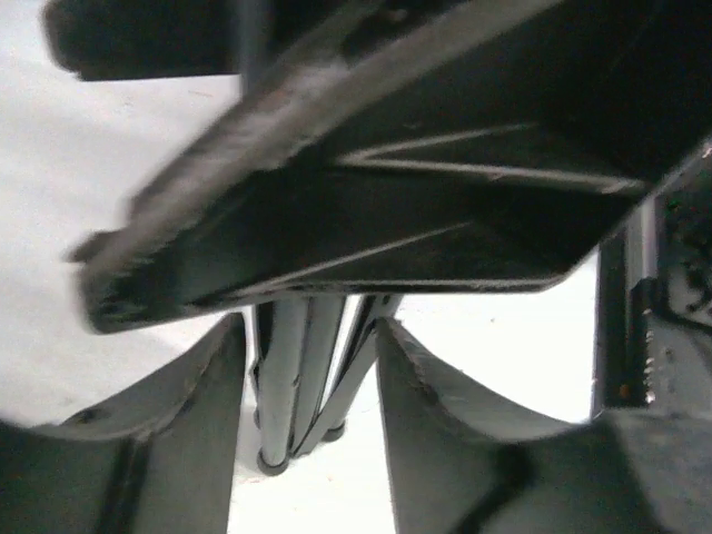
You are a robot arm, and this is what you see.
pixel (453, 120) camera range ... 7 centimeters
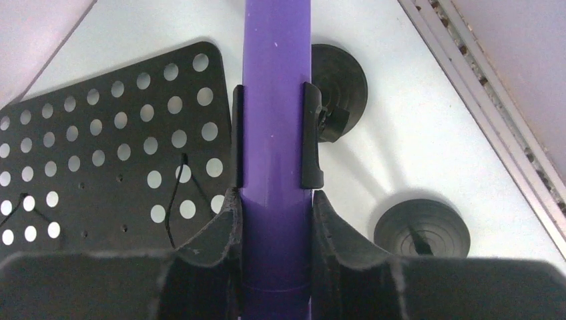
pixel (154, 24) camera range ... 36 centimeters
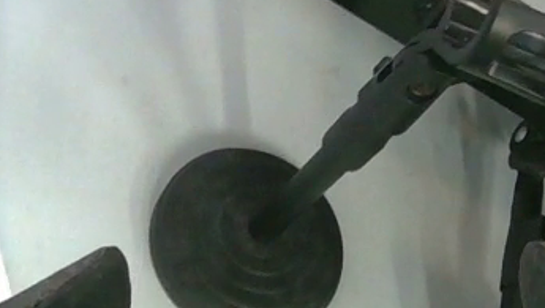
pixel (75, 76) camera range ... 39 centimeters
